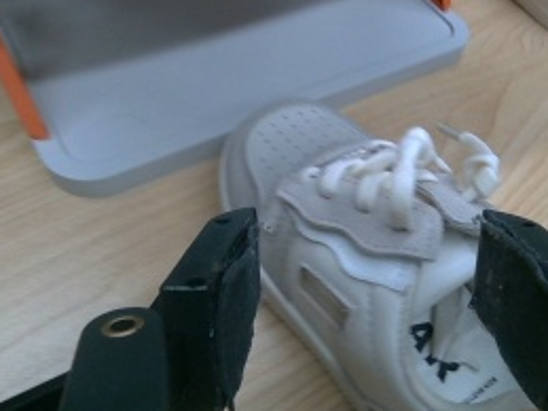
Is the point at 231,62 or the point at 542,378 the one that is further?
the point at 231,62

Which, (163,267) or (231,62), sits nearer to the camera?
(163,267)

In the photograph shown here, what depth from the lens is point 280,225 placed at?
0.140m

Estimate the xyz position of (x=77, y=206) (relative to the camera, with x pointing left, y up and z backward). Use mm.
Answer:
(80, -1, -199)

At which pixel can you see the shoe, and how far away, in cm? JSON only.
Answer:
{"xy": [373, 251], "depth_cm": 10.6}

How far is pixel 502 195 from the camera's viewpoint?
0.217 metres

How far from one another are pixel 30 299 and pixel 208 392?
128 millimetres

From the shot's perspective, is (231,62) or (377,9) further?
(377,9)

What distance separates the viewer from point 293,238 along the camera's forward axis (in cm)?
13.3

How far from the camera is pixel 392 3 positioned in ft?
0.919

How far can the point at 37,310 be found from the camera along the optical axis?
0.572ft

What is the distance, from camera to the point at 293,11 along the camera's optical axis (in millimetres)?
268

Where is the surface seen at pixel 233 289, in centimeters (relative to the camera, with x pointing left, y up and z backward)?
(0.7, -1.5, -8.2)

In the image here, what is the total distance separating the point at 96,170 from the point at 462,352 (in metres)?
0.157

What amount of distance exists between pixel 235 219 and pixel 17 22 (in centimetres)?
21.1

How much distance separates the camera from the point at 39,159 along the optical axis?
210 millimetres

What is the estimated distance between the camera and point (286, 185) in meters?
0.140

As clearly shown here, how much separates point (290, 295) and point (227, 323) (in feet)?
0.244
